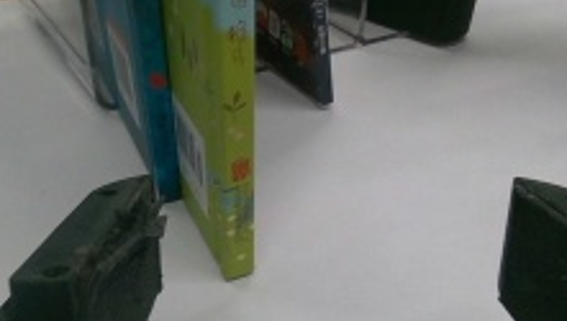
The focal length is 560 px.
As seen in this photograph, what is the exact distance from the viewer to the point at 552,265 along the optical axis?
8.8 cm

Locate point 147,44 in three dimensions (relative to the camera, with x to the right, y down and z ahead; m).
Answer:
(-0.055, -0.046, 0.226)

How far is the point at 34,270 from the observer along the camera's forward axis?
0.069 m

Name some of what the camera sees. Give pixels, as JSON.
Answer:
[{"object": "picture books", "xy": [214, 68]}]

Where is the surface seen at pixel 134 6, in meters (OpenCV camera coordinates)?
(-0.058, -0.060, 0.218)

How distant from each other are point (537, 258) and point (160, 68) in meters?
0.177

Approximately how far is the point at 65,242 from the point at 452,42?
1.315 feet

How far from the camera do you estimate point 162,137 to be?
247 millimetres

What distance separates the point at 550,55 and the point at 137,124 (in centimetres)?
32.1

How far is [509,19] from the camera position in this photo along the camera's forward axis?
1.591 feet

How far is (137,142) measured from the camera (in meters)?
0.280

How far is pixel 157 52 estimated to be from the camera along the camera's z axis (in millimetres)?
229

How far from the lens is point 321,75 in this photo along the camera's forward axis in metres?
0.336

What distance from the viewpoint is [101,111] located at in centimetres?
31.8

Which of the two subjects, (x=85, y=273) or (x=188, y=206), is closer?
(x=85, y=273)

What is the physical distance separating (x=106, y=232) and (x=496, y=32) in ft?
1.457
